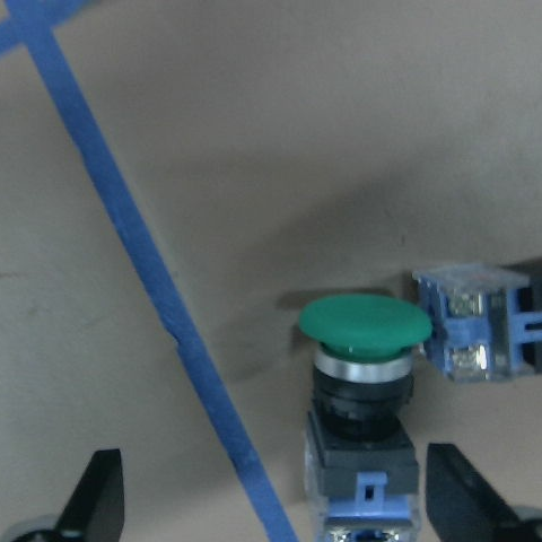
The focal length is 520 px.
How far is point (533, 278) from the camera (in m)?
0.145
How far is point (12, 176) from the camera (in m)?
0.178
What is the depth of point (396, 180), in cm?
17.6
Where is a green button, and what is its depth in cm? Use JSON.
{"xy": [358, 326], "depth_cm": 14.8}
